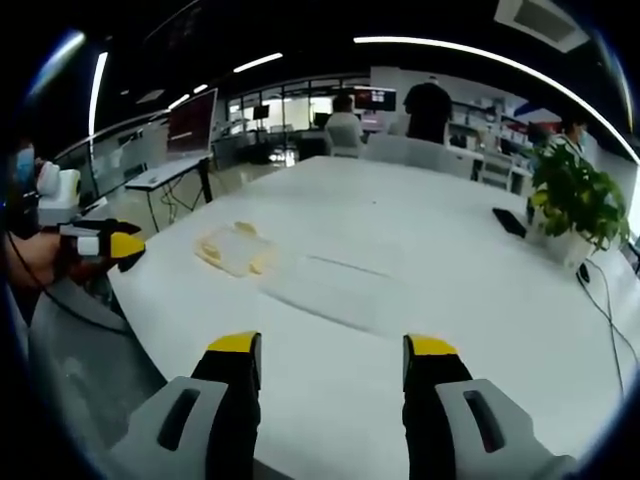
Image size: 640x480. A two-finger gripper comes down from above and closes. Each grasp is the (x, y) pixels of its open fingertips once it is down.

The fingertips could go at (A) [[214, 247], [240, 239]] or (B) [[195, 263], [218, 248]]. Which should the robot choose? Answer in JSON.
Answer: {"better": "B", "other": "misses"}

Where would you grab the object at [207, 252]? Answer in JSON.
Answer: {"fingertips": [[201, 262], [223, 255]]}

